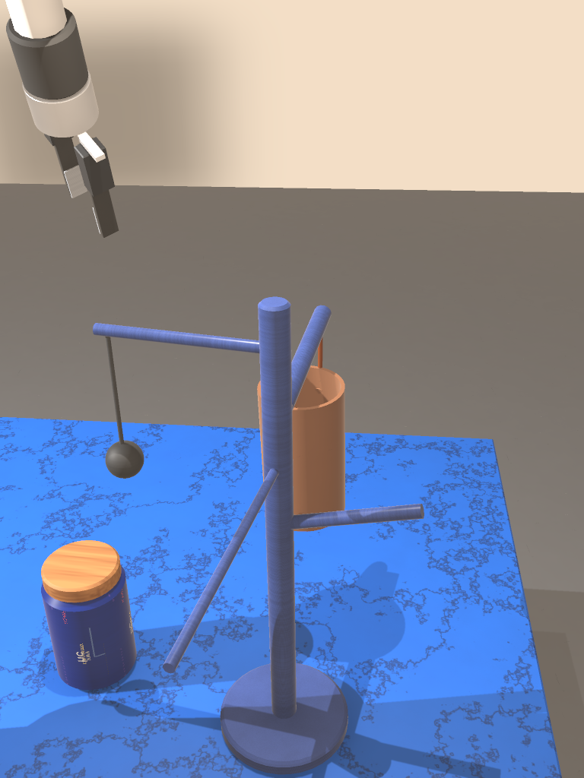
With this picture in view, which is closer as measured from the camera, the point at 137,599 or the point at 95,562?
the point at 95,562

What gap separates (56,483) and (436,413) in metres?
1.606

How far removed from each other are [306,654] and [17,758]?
247 mm

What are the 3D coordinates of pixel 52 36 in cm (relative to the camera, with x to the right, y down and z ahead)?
(-18.7, -27.5, 64.1)

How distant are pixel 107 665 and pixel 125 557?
17.4 cm

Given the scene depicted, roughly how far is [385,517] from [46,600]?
0.965 ft

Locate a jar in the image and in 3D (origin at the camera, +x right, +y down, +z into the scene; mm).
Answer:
[88,615], at (-160, 178, 646)

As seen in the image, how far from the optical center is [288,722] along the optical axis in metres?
0.643

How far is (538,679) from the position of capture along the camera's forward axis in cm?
69.6

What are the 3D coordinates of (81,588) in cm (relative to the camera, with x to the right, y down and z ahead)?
(-16.3, 15.5, 63.8)

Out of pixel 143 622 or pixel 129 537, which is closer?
pixel 143 622

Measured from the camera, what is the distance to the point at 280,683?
628 mm

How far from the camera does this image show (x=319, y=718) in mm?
647

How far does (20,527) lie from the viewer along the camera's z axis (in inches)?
34.89

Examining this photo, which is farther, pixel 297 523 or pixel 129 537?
pixel 129 537

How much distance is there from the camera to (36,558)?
842 mm

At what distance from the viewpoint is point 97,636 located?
659 millimetres

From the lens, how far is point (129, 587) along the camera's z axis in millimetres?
801
